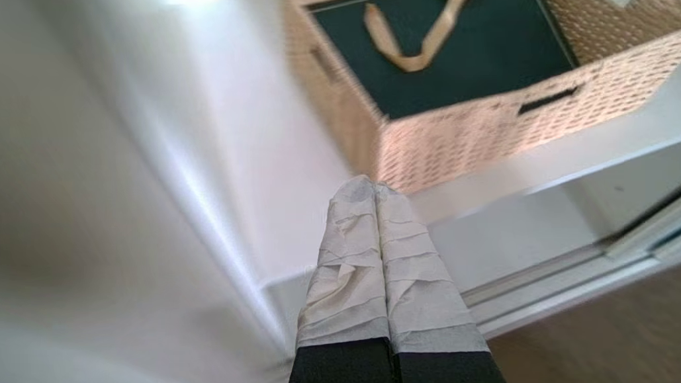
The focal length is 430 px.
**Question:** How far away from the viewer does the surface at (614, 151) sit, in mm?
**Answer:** 546 mm.

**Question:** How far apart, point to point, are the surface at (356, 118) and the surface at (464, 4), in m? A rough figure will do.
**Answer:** 0.28 m.

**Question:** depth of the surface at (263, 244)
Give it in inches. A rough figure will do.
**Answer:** 19 in.

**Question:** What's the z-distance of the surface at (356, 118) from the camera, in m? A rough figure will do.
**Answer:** 0.45 m.

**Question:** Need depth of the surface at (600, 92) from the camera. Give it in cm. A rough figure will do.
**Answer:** 50 cm.

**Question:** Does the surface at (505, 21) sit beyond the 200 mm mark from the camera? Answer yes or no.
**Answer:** Yes.

